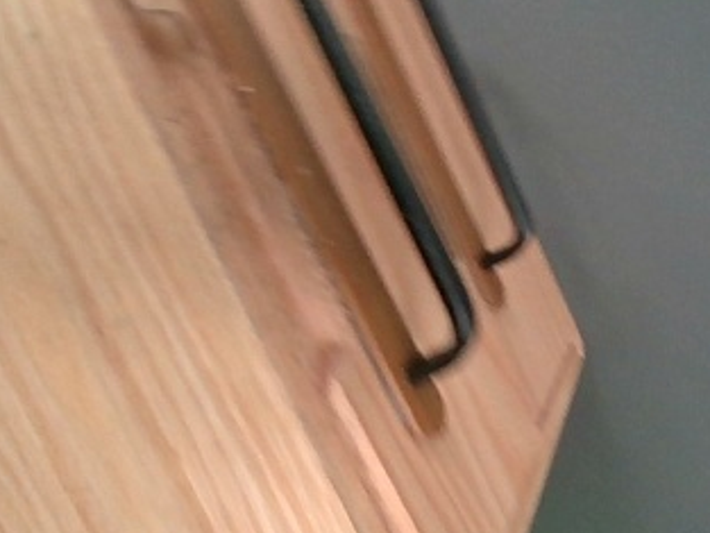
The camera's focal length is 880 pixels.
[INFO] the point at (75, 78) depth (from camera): 25.1 cm.
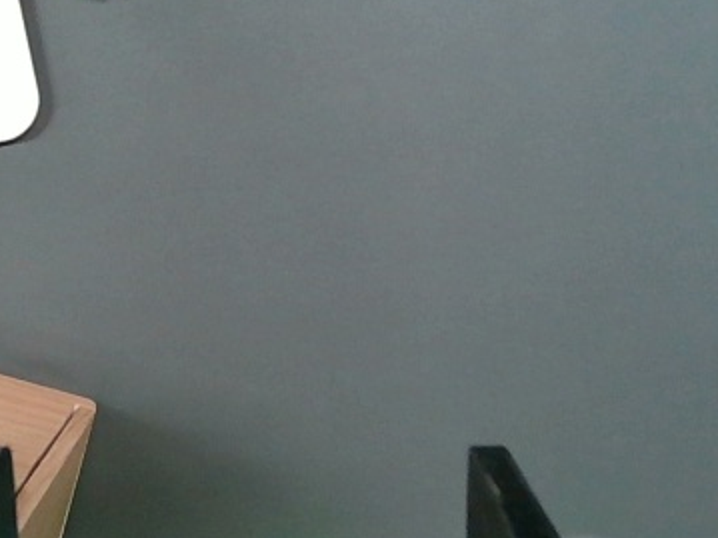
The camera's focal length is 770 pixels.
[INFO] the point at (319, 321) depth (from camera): 66.2 cm.
